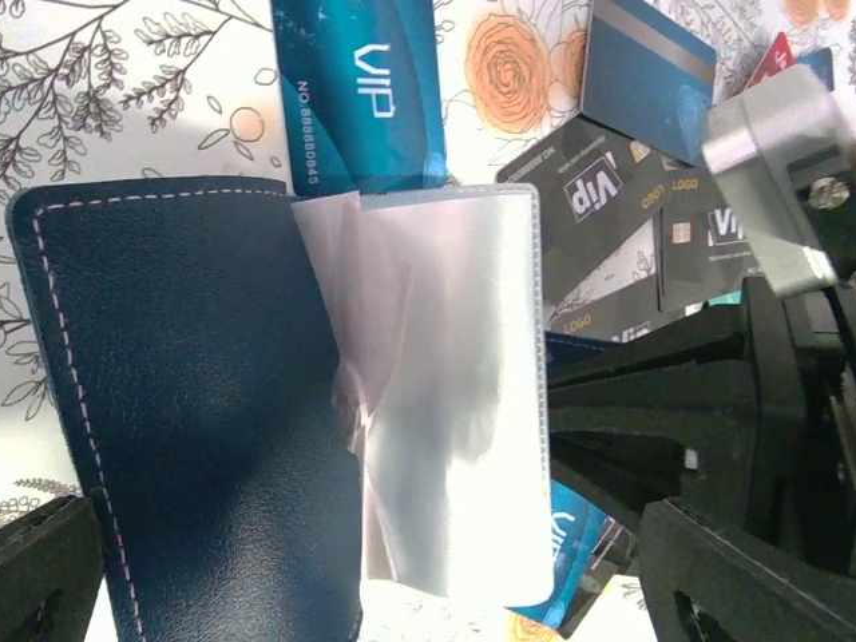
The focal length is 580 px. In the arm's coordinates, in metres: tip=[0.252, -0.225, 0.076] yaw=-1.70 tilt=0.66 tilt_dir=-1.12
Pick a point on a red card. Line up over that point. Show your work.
Red card: pixel (777, 50)
Spot straight below the gripper: (283, 467)
Error right in the image ≈ 0.264 m
Error up in the image ≈ 0.141 m
Image right, in the arm's axes = (cos(yaw), sin(yaw)) = (cos(-1.70), sin(-1.70)) = (-0.129, -0.992)
Image up, in the arm's axes = (-sin(yaw), cos(yaw)) = (0.992, -0.129)
Move = error right * image right + error up * image up = 0.264 * (-0.129, -0.992) + 0.141 * (0.992, -0.129) = (0.106, -0.280) m
Target = tip + move = (0.252, -0.225) + (0.106, -0.280) = (0.358, -0.505) m
Length of the move = sqrt(0.106^2 + (-0.280)^2) = 0.299 m
Lined up already (within 0.02 m)? 0.299 >= 0.02, so no
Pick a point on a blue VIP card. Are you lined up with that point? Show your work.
Blue VIP card: pixel (652, 66)
Spot straight below the gripper: (283, 467)
Error right in the image ≈ 0.177 m
Error up in the image ≈ 0.122 m
Image right, in the arm's axes = (cos(yaw), sin(yaw)) = (cos(-1.70), sin(-1.70)) = (-0.129, -0.992)
Image up, in the arm's axes = (-sin(yaw), cos(yaw)) = (0.992, -0.129)
Move = error right * image right + error up * image up = 0.177 * (-0.129, -0.992) + 0.122 * (0.992, -0.129) = (0.098, -0.191) m
Target = tip + move = (0.252, -0.225) + (0.098, -0.191) = (0.350, -0.416) m
Length of the move = sqrt(0.098^2 + (-0.191)^2) = 0.215 m
Lined up (within 0.02 m)? 0.215 >= 0.02, so no
